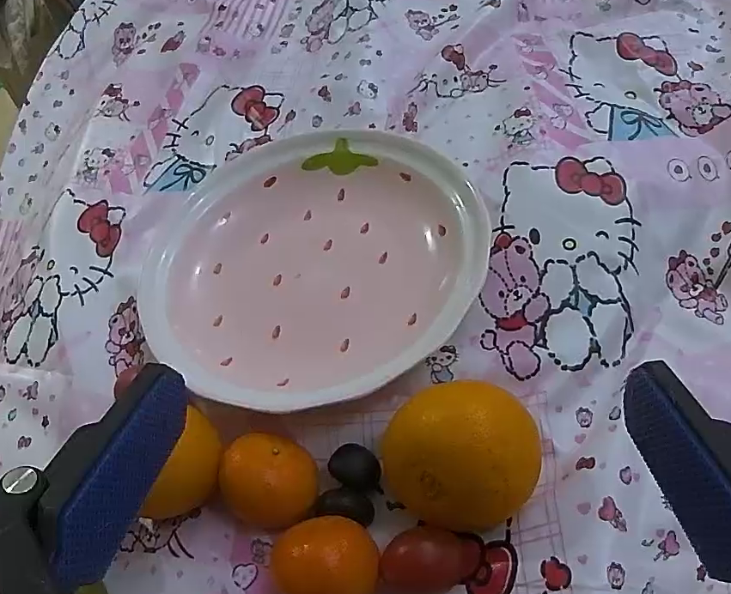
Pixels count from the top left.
Input: I'd like the distance from the camera to the printed bedsheet at (727, 125). In millimetres, please.
Output: About 274 millimeters.
Input: Camera-to-red tomato at (428, 562) range in millimetres?
Output: About 182 millimeters.
Input: Measure how far the red tomato at (428, 562) and the printed bedsheet at (727, 125) are from each other. In millimetres, please.
Output: About 312 millimeters.
Input: What's the spatial distance between the glossy strawberry-patterned plate at (188, 237) and the spot at pixel (284, 372) in millimetres?
Output: About 117 millimeters.
Input: Hey, which is nearer the camera, the glossy strawberry-patterned plate at (188, 237) or the spot at pixel (572, 548)?
Output: The spot at pixel (572, 548).
Input: Does the spot at pixel (249, 315) or the spot at pixel (547, 523) sit farther from the camera?
Output: The spot at pixel (249, 315).
Input: Tell me if the spot at pixel (284, 372) is nearer to the camera than 120 millimeters.
Output: No.
